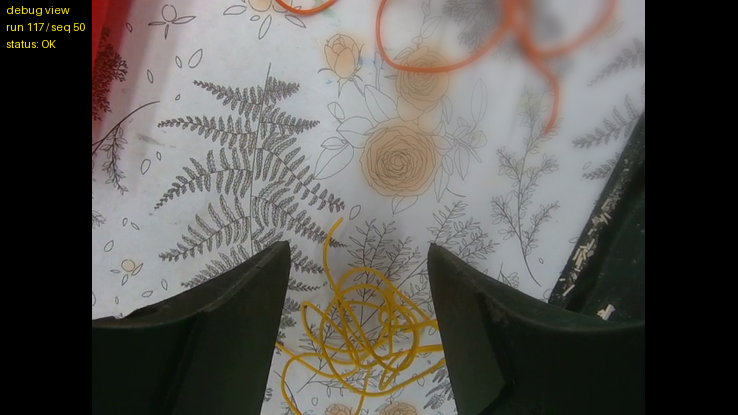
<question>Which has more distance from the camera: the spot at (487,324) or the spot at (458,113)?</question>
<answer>spot at (458,113)</answer>
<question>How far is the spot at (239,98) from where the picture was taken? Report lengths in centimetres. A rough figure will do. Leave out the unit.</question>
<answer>16</answer>
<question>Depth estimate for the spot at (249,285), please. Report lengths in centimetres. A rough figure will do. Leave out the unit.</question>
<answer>10</answer>
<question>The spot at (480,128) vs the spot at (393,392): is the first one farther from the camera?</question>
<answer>No</answer>
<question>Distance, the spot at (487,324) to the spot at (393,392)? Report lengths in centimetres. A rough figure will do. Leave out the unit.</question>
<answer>17</answer>
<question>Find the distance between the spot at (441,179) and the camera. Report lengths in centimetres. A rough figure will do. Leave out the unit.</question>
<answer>18</answer>
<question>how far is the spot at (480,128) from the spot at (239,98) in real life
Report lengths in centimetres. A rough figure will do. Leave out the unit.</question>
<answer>12</answer>
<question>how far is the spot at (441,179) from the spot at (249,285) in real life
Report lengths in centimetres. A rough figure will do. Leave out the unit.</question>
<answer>12</answer>
